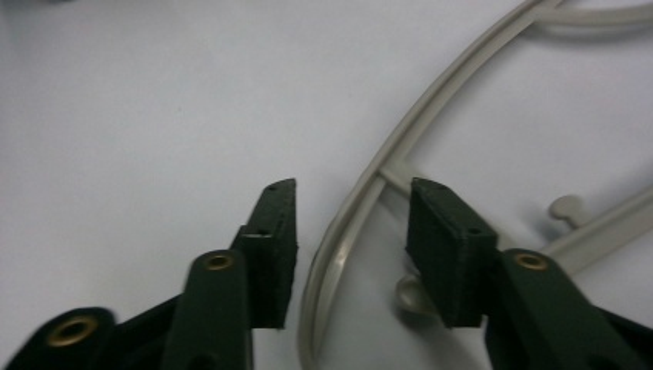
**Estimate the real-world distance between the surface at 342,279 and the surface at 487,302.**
The surface at 342,279 and the surface at 487,302 sit about 5.2 centimetres from each other.

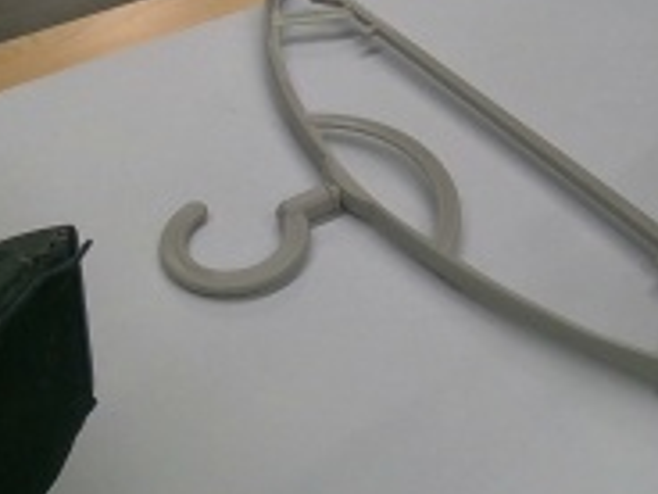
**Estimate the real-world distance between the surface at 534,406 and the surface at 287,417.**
The surface at 534,406 and the surface at 287,417 sit about 8.8 centimetres from each other.

